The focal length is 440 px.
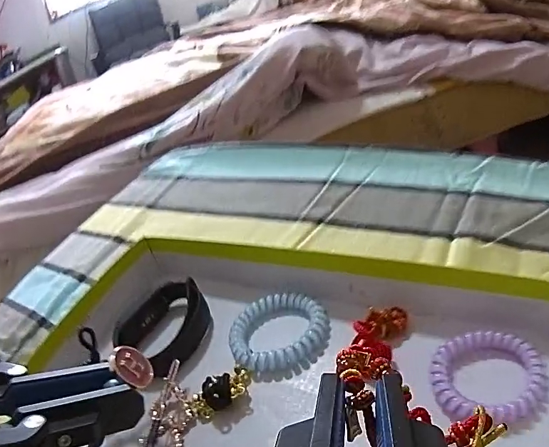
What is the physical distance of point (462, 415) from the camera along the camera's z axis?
0.156 meters

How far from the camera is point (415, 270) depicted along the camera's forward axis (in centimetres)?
20.4

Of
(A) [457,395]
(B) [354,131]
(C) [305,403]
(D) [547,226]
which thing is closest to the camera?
(A) [457,395]

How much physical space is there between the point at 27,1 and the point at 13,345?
112.73 inches

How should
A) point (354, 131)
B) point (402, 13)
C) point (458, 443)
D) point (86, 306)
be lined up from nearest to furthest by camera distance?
1. point (458, 443)
2. point (86, 306)
3. point (354, 131)
4. point (402, 13)

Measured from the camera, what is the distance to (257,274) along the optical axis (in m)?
0.260

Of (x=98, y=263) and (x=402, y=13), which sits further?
(x=402, y=13)

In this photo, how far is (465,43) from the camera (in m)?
0.893

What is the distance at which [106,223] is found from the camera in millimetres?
414

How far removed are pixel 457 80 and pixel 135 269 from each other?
2.718 ft

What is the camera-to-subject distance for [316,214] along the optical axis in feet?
1.057

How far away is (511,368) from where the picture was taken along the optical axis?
16.8 centimetres

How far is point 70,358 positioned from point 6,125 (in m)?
2.544

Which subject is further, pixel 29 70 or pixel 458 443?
pixel 29 70

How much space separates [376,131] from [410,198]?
581 millimetres

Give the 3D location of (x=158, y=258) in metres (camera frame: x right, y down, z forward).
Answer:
(-0.083, 0.023, 0.305)

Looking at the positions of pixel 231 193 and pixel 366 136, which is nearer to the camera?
pixel 231 193

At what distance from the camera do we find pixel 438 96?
0.865 metres

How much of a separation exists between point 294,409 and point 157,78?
1313 millimetres

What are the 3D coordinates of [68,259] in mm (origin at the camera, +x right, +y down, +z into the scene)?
(-192, 28, 375)

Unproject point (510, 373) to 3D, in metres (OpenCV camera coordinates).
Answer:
(0.104, 0.066, 0.166)

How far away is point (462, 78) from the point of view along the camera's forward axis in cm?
86.8

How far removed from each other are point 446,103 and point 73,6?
2.566 meters
